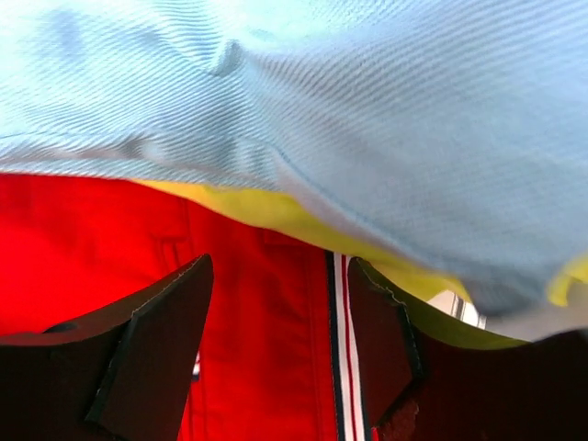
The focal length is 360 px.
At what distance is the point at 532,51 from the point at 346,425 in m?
0.18

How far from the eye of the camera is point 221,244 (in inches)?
6.82

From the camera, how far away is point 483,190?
0.06m

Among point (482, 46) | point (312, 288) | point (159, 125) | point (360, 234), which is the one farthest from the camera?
point (312, 288)

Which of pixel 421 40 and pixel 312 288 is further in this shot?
pixel 312 288

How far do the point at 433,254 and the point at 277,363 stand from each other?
0.13 meters

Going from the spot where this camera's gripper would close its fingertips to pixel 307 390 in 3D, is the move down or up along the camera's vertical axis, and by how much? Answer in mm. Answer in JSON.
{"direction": "down", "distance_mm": 67}

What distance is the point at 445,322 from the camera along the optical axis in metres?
0.08

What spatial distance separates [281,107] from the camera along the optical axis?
9.8 centimetres

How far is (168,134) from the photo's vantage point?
4.10 inches

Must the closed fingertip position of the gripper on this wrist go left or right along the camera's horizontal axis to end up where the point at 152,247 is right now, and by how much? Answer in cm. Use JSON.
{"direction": "left", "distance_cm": 6.3}

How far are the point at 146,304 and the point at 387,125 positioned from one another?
0.239 feet

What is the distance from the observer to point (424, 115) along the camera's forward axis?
0.07 m

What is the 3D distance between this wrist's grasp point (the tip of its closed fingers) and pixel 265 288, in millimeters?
32

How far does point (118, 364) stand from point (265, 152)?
70mm

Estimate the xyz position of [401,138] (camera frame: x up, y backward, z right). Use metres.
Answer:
(0.017, -0.071, 0.021)

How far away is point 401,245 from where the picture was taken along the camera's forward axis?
0.240 ft

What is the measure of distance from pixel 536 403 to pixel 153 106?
0.11m

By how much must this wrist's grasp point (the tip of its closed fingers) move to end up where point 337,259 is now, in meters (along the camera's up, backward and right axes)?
(0.000, -0.024, 0.027)

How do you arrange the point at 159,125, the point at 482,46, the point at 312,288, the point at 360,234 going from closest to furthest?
1. the point at 482,46
2. the point at 360,234
3. the point at 159,125
4. the point at 312,288

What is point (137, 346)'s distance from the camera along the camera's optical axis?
0.08 meters

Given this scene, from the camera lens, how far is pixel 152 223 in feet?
0.57

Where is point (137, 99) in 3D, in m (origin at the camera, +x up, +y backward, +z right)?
(0.036, -0.101, -0.045)

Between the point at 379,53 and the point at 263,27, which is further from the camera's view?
the point at 263,27

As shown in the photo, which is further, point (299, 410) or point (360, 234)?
point (299, 410)

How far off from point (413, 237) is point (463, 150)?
0.02 metres

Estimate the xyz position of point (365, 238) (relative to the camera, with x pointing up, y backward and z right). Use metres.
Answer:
(-0.003, -0.080, 0.016)
